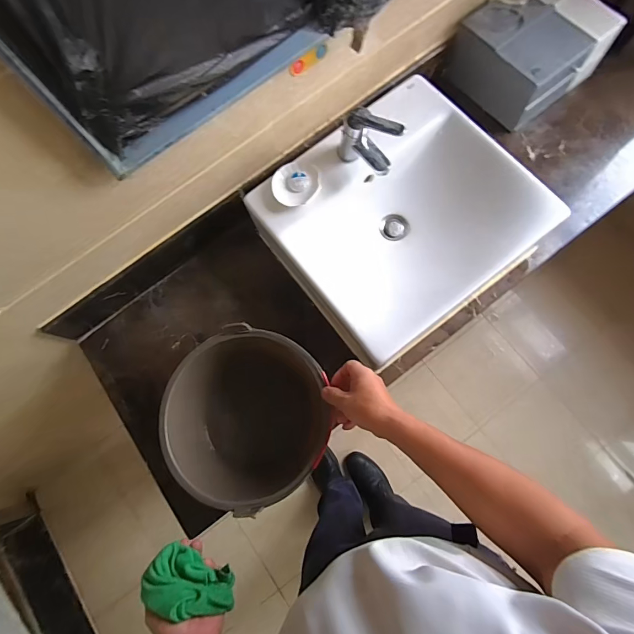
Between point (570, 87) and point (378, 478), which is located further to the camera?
point (378, 478)

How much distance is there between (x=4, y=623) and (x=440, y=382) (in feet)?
5.176

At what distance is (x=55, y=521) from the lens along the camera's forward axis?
144.8 centimetres

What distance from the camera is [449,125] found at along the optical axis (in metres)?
0.759

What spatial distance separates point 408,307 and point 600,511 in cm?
109.1

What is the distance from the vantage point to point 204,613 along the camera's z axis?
529 millimetres

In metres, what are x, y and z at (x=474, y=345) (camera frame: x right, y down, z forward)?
(0.570, 0.103, 1.380)

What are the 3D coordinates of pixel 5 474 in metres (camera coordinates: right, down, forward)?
(-1.101, 0.558, 1.347)

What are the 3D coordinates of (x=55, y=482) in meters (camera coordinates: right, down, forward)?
(-0.996, 0.632, 1.454)

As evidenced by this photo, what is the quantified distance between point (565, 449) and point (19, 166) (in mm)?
1583

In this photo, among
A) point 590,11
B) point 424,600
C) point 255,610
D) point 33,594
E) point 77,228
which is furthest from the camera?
point 33,594

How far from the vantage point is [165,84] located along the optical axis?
1.693 feet

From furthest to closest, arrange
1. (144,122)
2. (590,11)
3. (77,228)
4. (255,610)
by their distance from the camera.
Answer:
(255,610) → (590,11) → (77,228) → (144,122)

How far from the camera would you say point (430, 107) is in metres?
0.777

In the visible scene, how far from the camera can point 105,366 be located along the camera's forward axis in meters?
0.835

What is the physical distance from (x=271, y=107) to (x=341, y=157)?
160 millimetres

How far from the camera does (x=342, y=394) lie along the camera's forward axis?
1.836 feet

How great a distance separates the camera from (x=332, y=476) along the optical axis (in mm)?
1325

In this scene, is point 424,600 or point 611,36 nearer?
point 424,600

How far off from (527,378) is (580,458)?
0.964 feet

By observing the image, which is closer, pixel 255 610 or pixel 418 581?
pixel 418 581

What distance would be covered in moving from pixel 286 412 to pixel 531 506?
0.418 m

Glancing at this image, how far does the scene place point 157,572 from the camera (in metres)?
0.546
